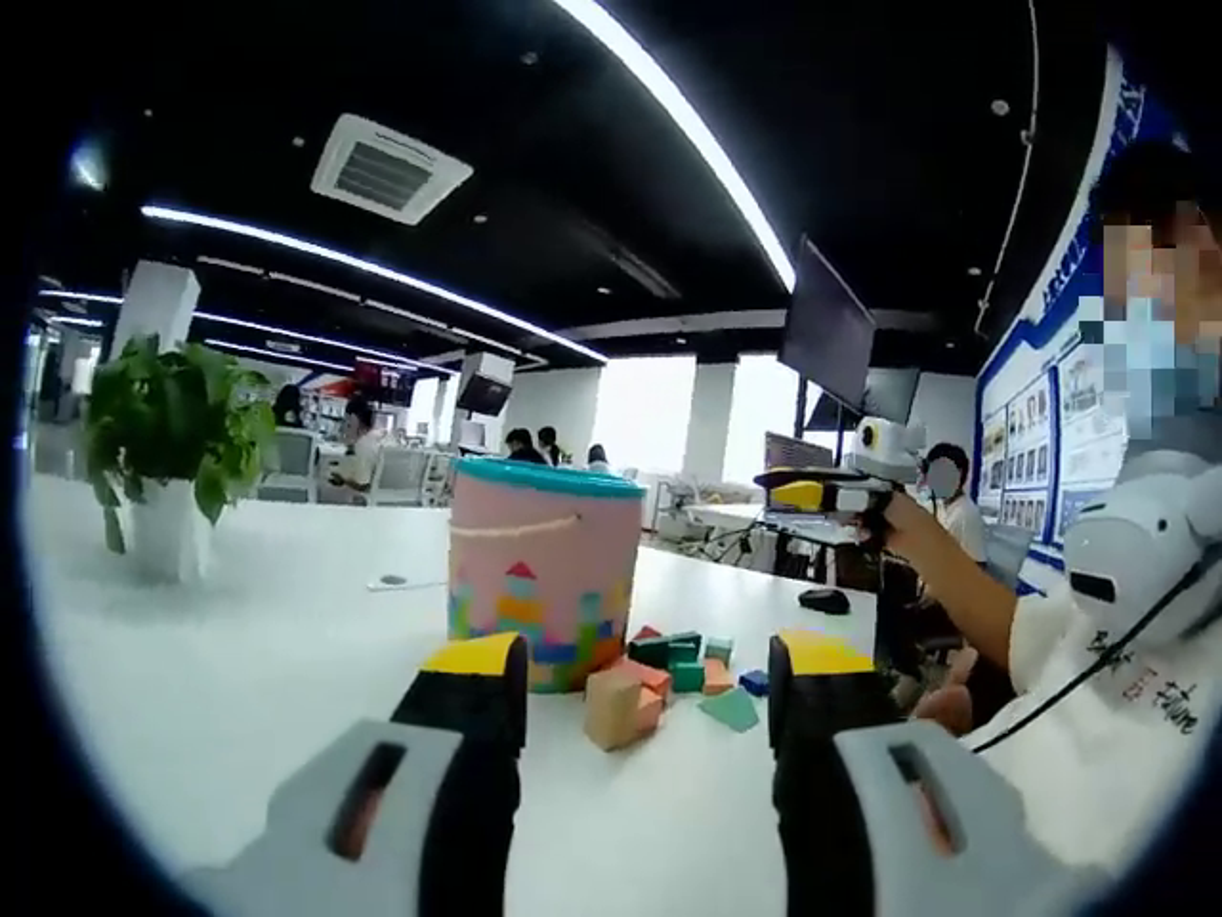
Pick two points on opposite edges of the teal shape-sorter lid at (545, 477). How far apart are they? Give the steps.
Actual size ~ 17.2 cm
Edges: (456, 466), (644, 491)
Size in the image = sqrt((644 - 456)**2 + (491 - 466)**2) = 190 px
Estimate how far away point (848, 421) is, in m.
1.637
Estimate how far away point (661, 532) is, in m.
4.642
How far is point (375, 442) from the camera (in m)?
2.183
